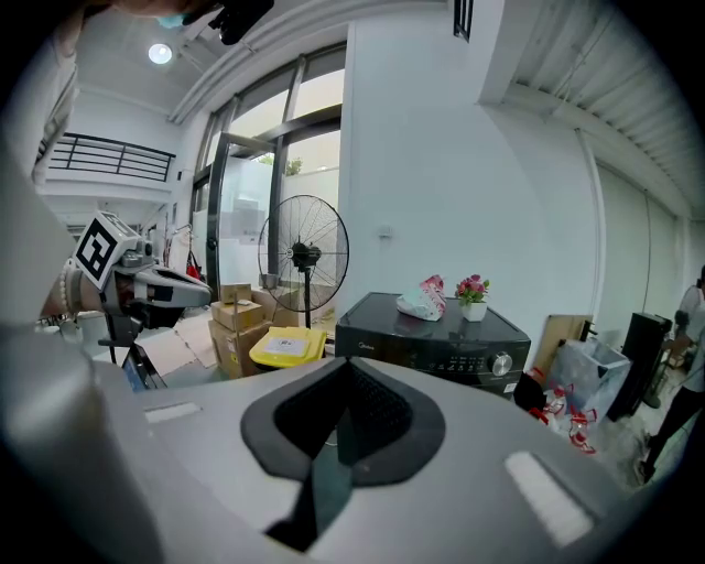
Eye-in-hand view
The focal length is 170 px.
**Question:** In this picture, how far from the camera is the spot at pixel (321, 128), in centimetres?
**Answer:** approximately 148.3 centimetres

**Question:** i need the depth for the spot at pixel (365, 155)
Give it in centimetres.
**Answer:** approximately 110.0 centimetres

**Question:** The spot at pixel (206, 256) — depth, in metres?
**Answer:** approximately 1.474 metres

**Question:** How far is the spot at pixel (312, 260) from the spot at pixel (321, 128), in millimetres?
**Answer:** approximately 1587 millimetres

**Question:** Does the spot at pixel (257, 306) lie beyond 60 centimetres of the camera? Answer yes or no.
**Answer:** yes

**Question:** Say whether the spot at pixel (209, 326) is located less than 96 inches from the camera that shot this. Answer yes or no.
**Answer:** yes

